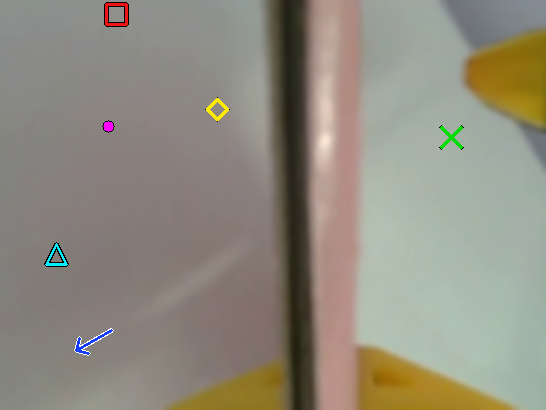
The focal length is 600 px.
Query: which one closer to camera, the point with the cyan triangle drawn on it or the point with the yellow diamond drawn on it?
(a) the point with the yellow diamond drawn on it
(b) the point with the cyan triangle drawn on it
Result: (b) the point with the cyan triangle drawn on it
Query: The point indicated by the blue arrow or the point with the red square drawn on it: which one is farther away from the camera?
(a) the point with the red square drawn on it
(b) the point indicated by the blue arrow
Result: (a) the point with the red square drawn on it
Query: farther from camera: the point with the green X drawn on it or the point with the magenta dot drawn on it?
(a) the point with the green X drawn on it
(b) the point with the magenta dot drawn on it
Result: (a) the point with the green X drawn on it
